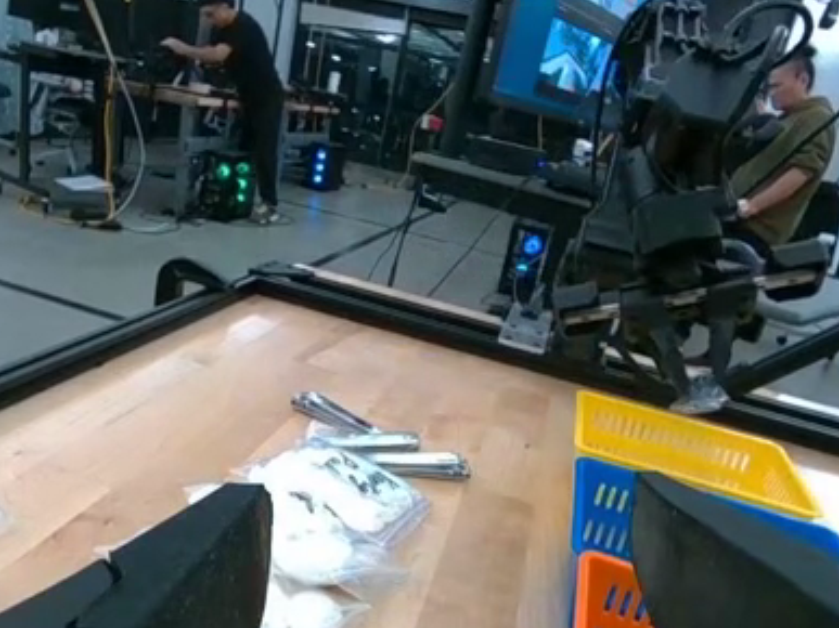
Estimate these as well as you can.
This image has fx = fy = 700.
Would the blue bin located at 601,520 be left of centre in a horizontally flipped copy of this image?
Yes
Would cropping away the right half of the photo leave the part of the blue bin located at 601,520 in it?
No
